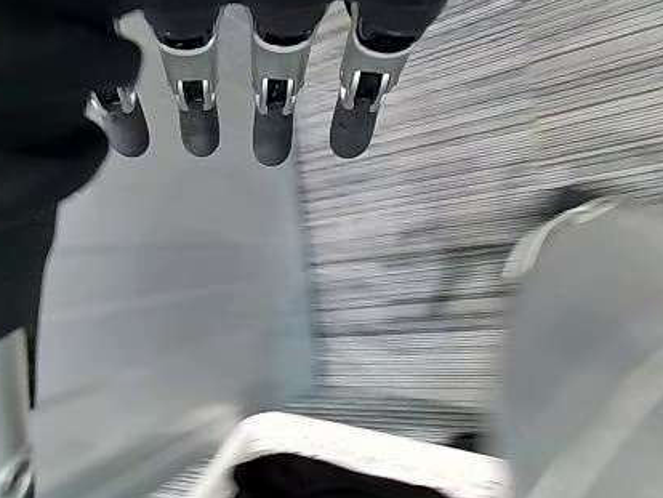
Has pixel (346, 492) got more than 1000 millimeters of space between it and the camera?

no

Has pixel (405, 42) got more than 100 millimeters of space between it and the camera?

yes

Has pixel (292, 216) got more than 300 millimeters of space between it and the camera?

yes

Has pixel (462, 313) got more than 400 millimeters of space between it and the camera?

yes

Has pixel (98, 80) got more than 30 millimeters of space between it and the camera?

yes

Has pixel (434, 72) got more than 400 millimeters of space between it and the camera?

yes

